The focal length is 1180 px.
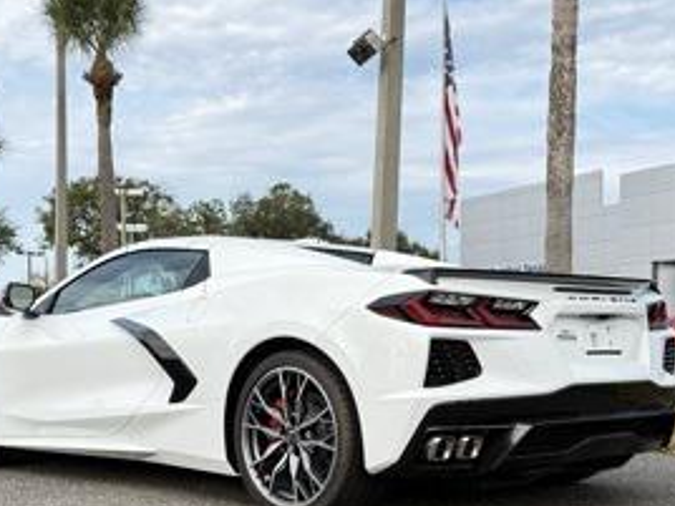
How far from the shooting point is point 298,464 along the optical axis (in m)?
5.09

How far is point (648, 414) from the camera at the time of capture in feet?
17.6

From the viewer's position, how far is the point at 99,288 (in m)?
6.62

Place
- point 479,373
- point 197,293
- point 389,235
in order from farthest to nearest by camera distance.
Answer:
1. point 389,235
2. point 197,293
3. point 479,373

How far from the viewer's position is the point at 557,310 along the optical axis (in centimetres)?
503

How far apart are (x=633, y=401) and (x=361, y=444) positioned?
1.33 m

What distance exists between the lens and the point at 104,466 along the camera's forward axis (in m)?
7.16

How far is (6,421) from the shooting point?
6.84 m

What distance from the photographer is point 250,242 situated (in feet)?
19.4

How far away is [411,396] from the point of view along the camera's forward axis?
4645mm

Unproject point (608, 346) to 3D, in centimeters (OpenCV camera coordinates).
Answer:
(121, 42, 523)

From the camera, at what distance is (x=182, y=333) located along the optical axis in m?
5.77

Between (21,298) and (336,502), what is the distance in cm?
303

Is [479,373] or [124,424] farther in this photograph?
[124,424]

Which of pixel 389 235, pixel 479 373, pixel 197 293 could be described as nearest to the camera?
pixel 479 373

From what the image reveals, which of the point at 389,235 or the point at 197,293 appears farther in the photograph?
the point at 389,235

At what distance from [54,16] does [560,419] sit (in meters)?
24.7

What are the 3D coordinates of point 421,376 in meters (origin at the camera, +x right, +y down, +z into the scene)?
(0.34, 0.49, 4.67)

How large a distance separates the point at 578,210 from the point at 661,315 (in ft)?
163

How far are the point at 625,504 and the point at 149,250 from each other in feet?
9.28

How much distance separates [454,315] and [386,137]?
22.4 feet

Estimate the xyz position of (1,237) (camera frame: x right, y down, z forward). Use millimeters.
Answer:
(-19279, -791, 68550)

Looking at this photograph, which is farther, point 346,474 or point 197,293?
point 197,293
